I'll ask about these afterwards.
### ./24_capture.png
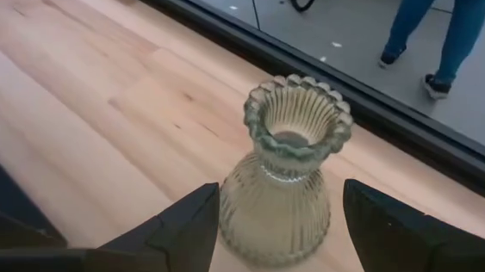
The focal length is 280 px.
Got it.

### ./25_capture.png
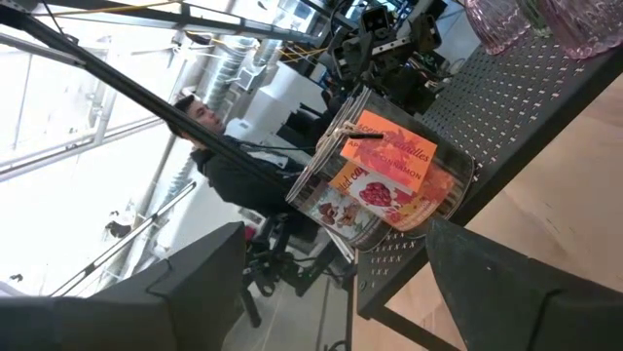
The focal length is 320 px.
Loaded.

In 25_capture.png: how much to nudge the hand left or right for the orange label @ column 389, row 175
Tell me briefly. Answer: I'd say 0.04 m right.
